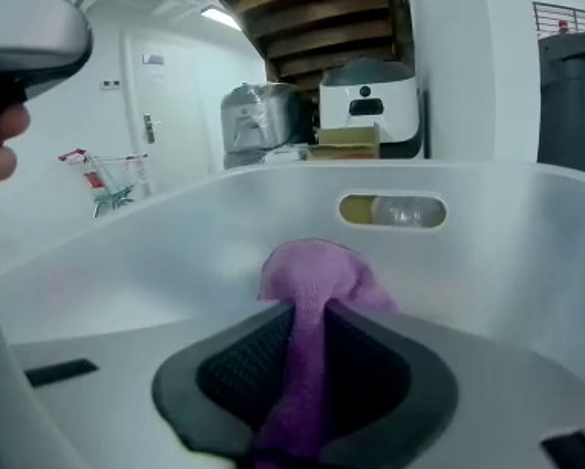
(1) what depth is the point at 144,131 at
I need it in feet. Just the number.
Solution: 7
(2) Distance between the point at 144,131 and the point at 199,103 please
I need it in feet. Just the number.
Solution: 3
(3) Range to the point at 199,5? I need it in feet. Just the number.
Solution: 6
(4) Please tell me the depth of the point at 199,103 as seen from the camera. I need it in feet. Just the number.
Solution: 9
